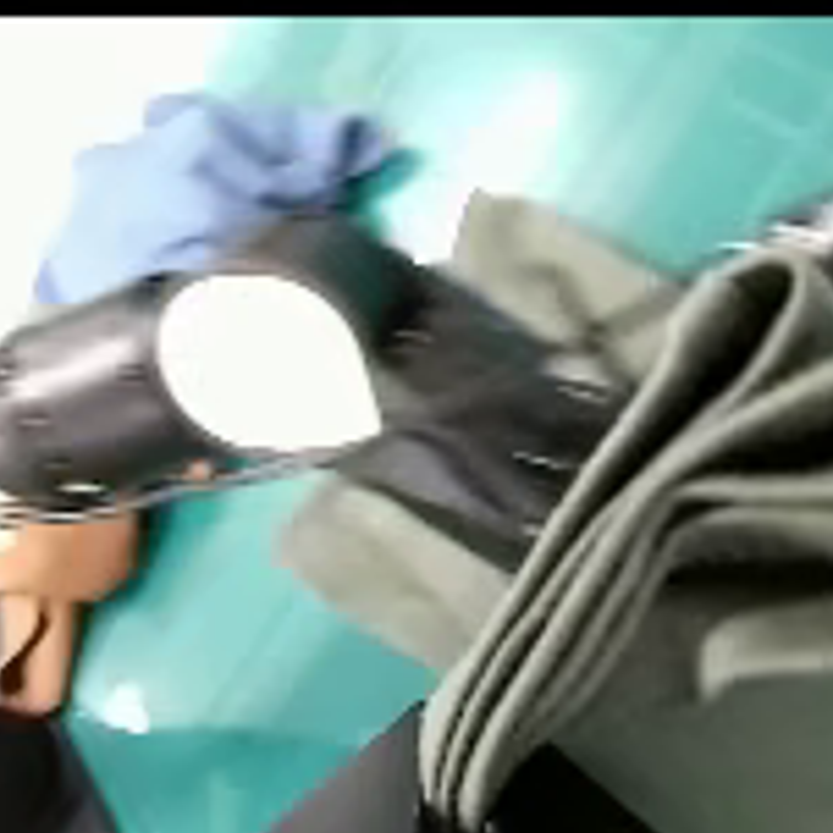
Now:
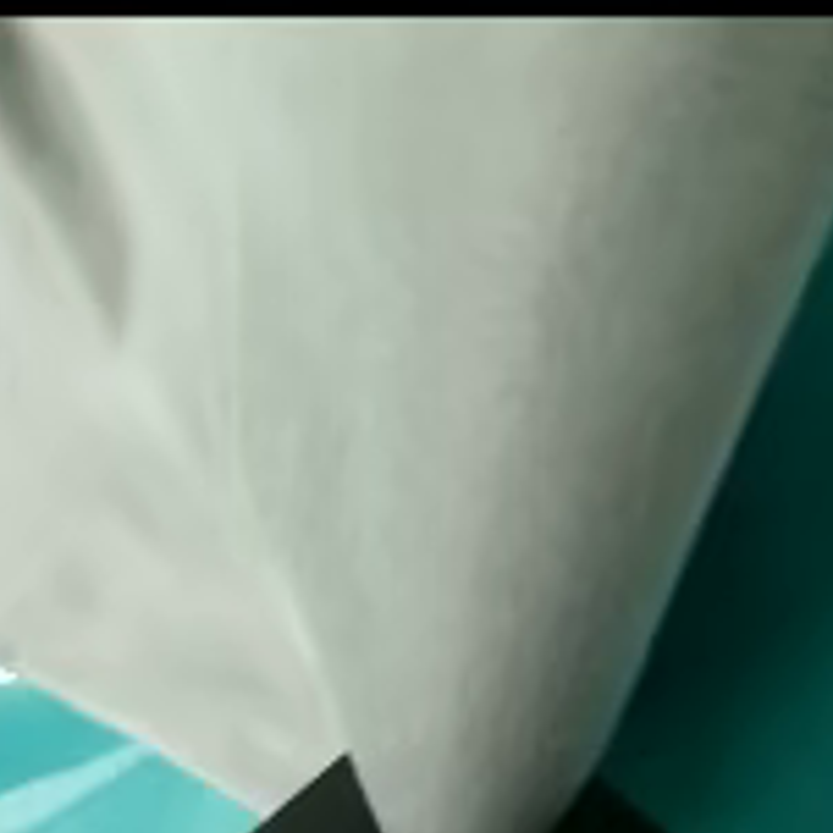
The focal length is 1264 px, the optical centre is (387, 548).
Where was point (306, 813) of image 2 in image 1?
on the gripper
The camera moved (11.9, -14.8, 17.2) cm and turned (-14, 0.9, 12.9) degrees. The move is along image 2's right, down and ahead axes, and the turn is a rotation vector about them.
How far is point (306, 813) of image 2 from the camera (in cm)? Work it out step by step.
Match in image 1: it moves with the camera, so can't triangulate
Depth ≈ 12.8 cm
